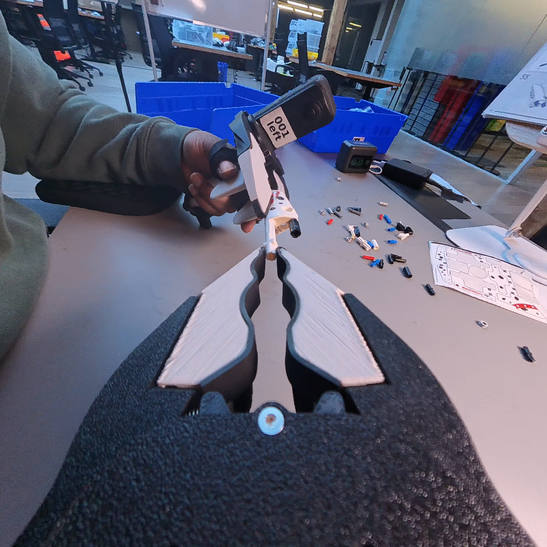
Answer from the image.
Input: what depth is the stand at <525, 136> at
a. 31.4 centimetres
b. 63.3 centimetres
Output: a
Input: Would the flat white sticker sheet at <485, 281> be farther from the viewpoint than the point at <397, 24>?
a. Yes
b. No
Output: b
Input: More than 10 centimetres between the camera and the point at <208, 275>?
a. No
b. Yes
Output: b
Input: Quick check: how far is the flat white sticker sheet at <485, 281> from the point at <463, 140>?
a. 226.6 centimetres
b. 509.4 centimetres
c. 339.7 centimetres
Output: b
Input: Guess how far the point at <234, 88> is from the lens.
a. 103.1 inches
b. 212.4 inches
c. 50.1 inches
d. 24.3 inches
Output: d
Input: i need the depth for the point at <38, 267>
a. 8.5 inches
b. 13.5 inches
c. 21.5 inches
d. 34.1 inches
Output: a
